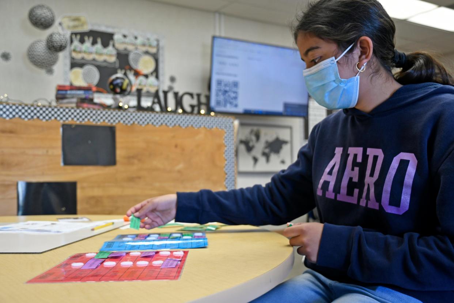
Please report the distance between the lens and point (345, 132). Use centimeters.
133.6 cm.
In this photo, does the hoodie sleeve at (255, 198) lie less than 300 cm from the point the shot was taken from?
Yes.
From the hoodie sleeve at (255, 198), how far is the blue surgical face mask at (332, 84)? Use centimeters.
31.3 cm.
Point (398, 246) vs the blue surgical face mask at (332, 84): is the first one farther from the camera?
No.
